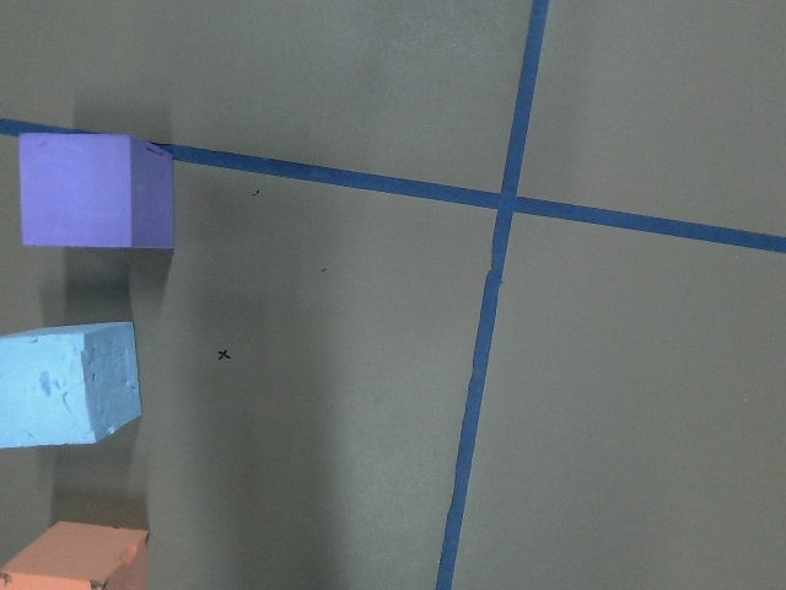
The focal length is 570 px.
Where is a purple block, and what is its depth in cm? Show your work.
Pixel: (92, 191)
Edges: (96, 134), (96, 247)
Size in the image = 247 - 134 = 113 px
Actual size ≈ 6.0 cm
Depth = focal length · actual size / size in the image = 570 · 6.0 / 113 = 30.3 cm
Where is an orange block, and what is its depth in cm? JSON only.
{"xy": [75, 556], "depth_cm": 33.1}
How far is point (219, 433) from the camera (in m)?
0.374
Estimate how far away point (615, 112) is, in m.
0.363
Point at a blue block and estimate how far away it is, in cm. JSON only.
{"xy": [68, 384], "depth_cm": 30.2}
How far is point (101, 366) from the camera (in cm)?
32.4
